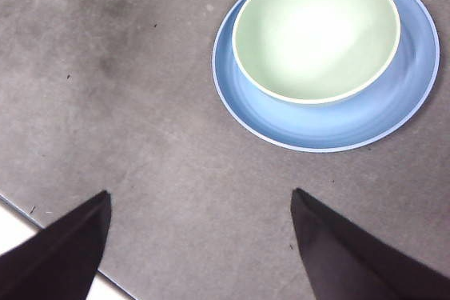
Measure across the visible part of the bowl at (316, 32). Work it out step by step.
Actual span ≈ 13.9 cm
Opposite edges: (232, 34), (400, 34)
Span in the image = 400 − 232 = 168 px
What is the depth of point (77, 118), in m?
0.414
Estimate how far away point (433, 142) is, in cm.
30.7
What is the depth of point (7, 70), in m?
0.470
